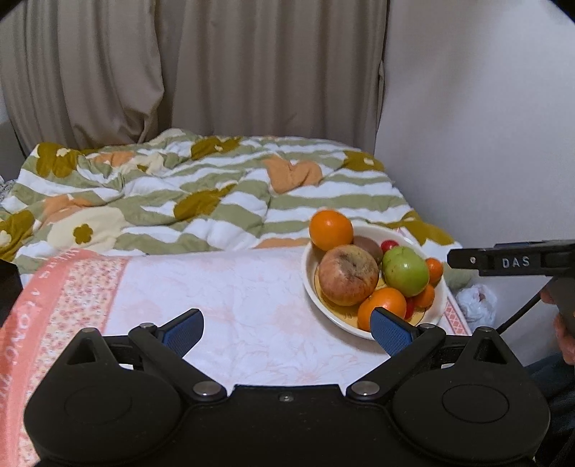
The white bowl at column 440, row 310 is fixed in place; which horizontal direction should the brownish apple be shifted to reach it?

Right

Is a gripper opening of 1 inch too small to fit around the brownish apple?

Yep

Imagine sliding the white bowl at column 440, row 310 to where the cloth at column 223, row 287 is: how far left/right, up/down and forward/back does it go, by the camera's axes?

Left 10.8 inches, up 1.0 inches, forward 1.9 inches

